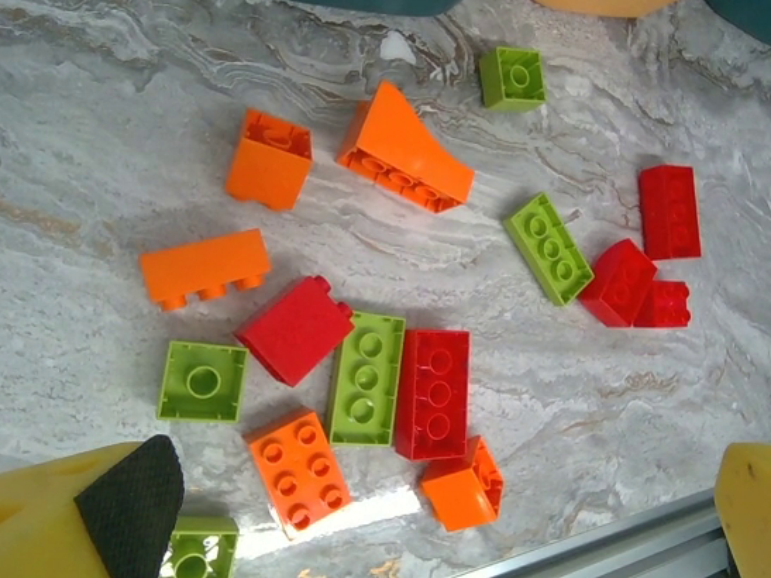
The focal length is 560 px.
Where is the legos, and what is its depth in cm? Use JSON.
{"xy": [432, 392], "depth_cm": 28.0}
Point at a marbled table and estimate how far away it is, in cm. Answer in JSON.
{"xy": [105, 82], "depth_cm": 23.9}
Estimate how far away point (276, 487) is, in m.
0.237
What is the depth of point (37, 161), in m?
0.225
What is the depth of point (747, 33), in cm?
46.3
